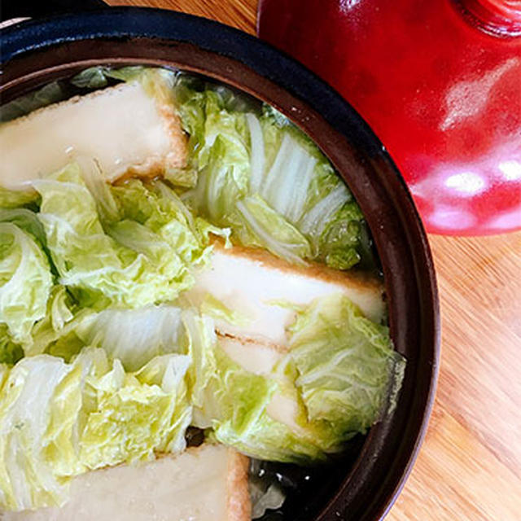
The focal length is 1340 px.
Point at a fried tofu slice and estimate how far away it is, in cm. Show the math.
Pixel: (274, 291)
Edge pixels: (190, 290), (382, 295)
Span in the image = √((382 − 190)² + (295 − 290)²) = 192 px
Actual span ≈ 7.8 cm
Depth = focal length × actual span / span in the image = 1340 × 7.8 / 192 = 54.4 cm
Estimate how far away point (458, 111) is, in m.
0.521
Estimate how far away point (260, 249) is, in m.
0.549
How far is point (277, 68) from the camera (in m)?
0.507
